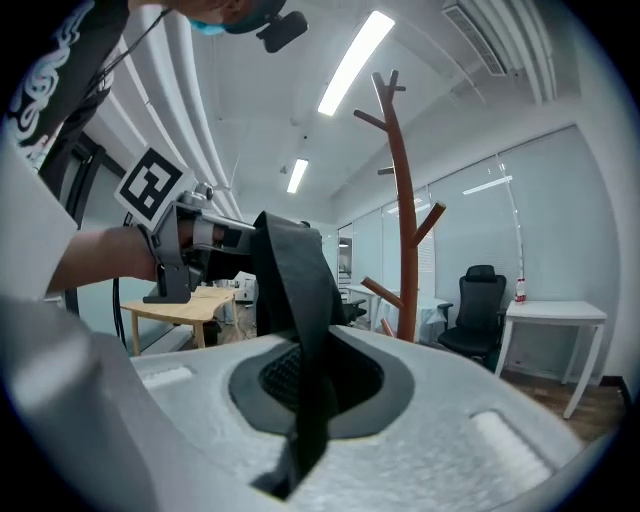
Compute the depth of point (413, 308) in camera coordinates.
0.24 metres.
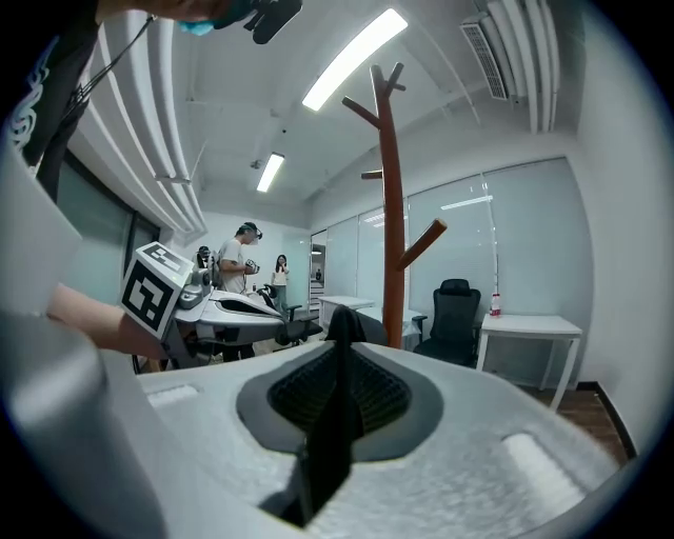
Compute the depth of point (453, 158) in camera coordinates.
1.65 metres.
